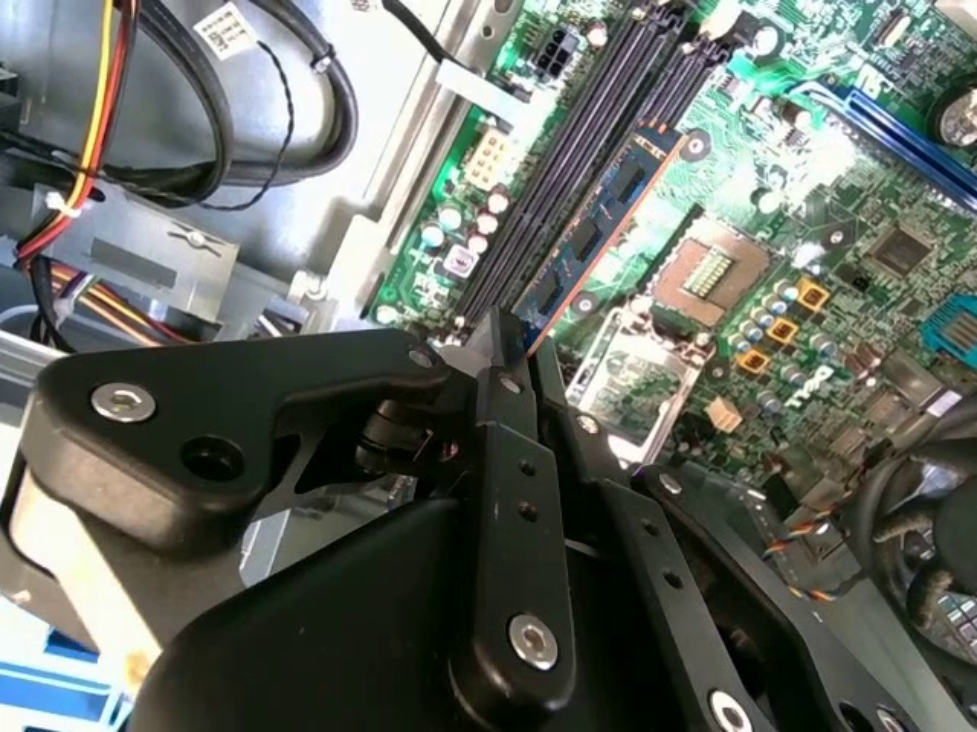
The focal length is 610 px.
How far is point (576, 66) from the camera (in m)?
0.208
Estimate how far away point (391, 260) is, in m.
0.253
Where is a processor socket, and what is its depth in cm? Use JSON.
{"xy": [706, 275], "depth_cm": 25.5}
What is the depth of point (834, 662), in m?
0.084
